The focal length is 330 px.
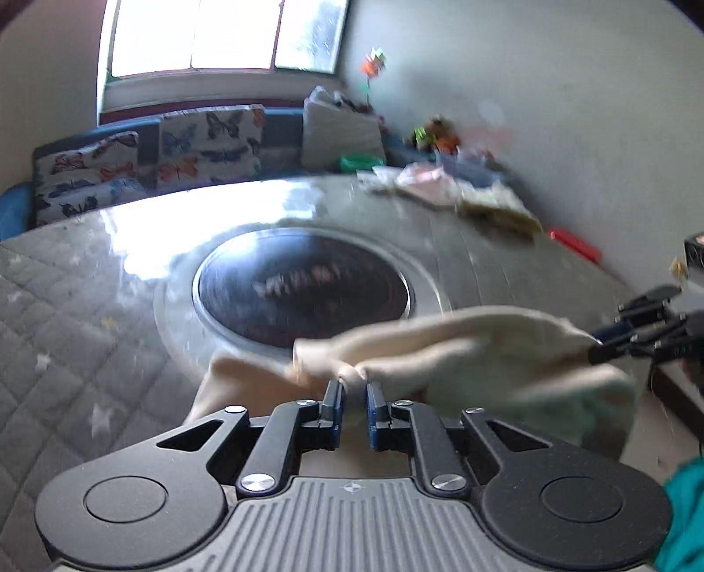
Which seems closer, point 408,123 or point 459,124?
point 459,124

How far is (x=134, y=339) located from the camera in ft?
0.790

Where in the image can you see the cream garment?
(462, 348)

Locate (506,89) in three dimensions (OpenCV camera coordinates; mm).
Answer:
(924, -1332, 1490)

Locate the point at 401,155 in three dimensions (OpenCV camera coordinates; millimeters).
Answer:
(321, -1043, 2029)

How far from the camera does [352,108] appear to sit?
6.711 ft

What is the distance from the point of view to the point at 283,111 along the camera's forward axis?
5.835 feet

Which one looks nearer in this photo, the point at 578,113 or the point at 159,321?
the point at 159,321

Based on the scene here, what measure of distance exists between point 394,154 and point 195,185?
4.357 feet

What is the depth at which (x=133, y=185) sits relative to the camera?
1.284m

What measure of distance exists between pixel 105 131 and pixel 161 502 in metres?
1.965

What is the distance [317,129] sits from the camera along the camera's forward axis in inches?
72.73

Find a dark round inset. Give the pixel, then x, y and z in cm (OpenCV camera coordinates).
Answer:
[304,291], at (-5.3, -2.0, 34.4)

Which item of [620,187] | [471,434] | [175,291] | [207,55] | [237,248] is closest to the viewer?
[471,434]

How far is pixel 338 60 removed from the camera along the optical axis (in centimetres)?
245.6

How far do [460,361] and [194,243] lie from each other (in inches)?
14.00

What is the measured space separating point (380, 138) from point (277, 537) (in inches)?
94.46

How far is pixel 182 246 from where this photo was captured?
1.231 feet

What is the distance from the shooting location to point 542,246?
0.591 meters
